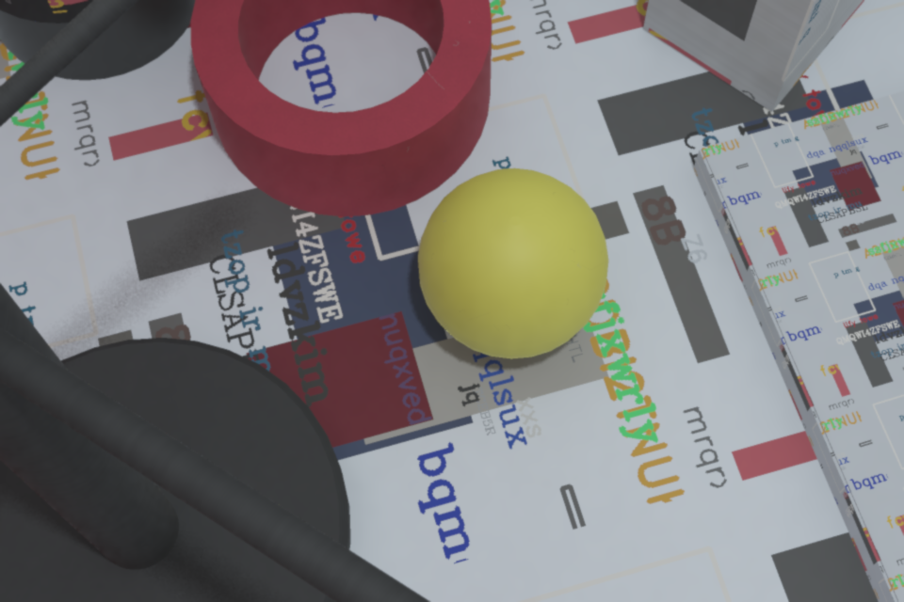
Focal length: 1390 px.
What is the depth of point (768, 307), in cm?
49.9
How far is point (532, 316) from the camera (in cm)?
46.0
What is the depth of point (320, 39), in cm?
56.5
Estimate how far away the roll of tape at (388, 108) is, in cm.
52.3
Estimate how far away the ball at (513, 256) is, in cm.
47.8
